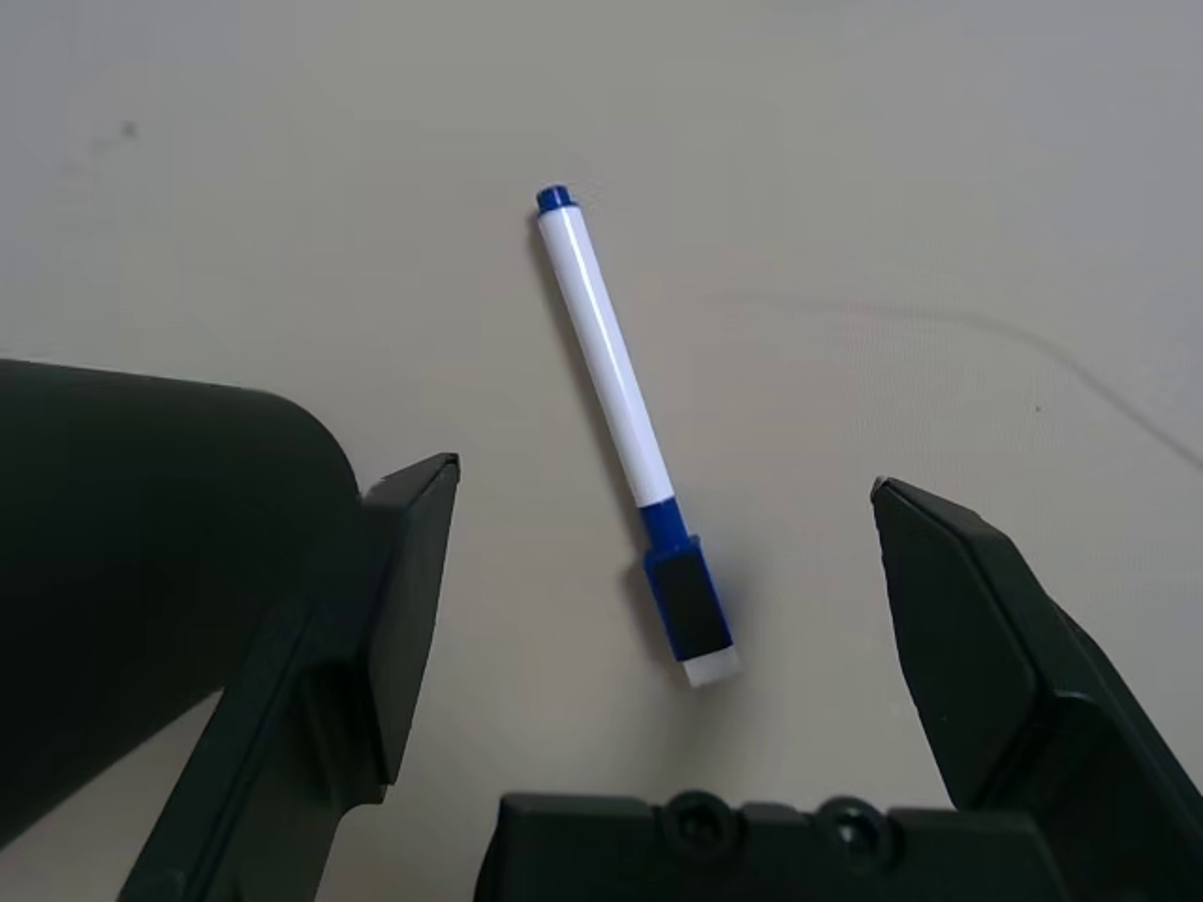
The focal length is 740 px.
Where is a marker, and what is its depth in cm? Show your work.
Position in the image: (632, 427)
Edge pixels: (545, 188), (714, 680)
Size in the image = √((714 − 545)² + (680 − 188)²) = 520 px
Actual size ≈ 12.0 cm
Depth = focal length × actual size ÷ size in the image = 740 × 12.0 ÷ 520 = 17.1 cm
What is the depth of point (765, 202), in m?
0.169
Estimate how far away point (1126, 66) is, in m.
0.158
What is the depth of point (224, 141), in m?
0.183
